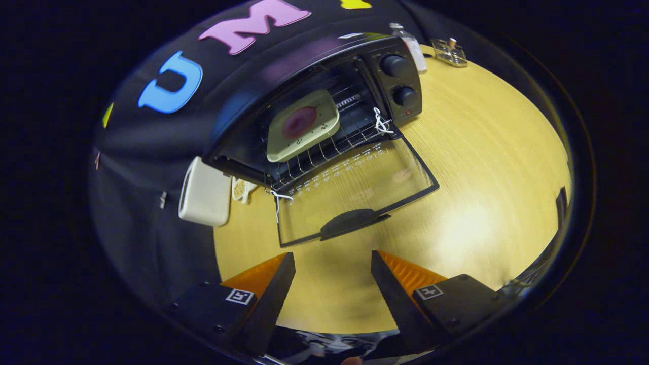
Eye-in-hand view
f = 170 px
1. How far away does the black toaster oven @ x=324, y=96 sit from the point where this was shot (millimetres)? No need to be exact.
267mm
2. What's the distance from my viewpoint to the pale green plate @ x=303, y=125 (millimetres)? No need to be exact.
268mm
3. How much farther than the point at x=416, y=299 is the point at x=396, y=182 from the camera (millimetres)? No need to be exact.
193mm
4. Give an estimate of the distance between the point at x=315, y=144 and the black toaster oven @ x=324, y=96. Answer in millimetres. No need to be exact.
115mm
